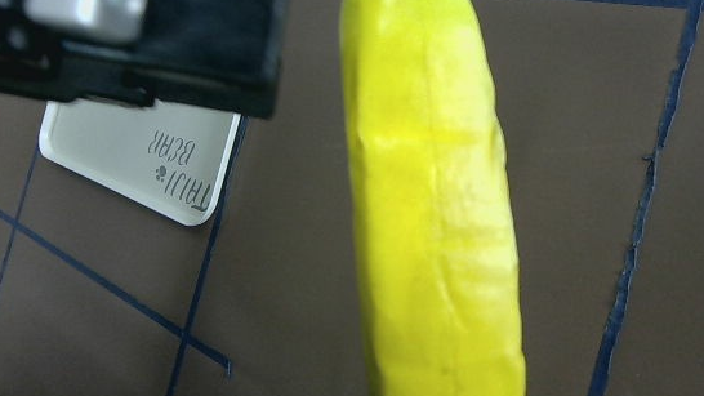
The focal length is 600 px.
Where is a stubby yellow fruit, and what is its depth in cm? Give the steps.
Position in the image: (427, 152)
Edge pixels: (352, 180), (505, 168)
Size in the image = √((505 − 352)² + (180 − 168)²) = 153 px
Actual size ≈ 3.3 cm
Distance from the camera = focal length × actual size / size in the image = 600 × 3.3 / 153 = 12.9 cm
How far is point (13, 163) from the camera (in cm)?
88.6
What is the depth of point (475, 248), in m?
0.124
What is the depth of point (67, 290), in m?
0.756
